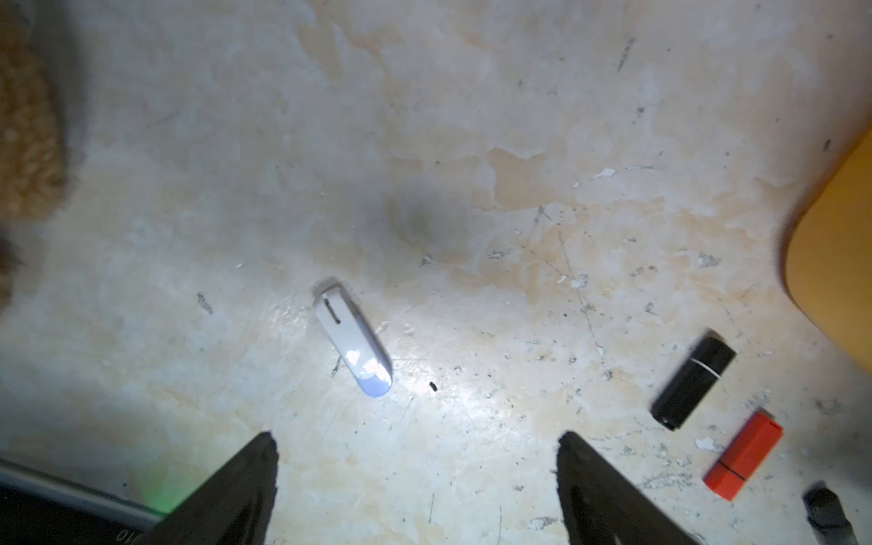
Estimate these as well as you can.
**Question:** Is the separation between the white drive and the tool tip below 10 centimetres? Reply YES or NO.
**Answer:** YES.

